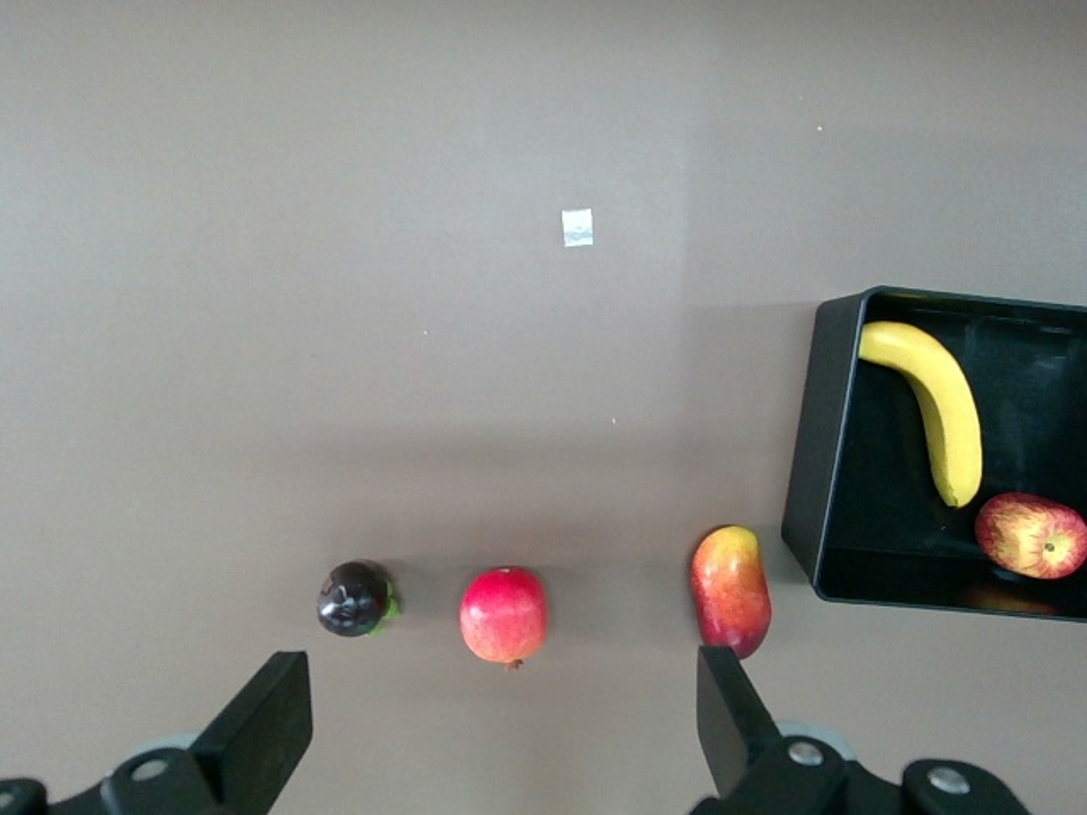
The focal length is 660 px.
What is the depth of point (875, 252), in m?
0.561
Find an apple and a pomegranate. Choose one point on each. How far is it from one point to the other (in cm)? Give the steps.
Apple: pixel (1028, 533), depth: about 53.8 cm
Pomegranate: pixel (503, 607), depth: about 54.5 cm
Difference across the image: about 43.7 cm
Depth difference = 54.5 - 53.8 = 0.7 cm
Distance = sqrt(difference across the image^2 + depth difference^2) = sqrt(43.7^2 + 0.7^2) = 43.7 cm
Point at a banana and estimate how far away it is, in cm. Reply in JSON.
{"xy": [901, 347], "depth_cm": 53.0}
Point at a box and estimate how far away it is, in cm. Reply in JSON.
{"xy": [870, 530], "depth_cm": 59.9}
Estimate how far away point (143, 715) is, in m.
0.623
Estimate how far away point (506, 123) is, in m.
0.540
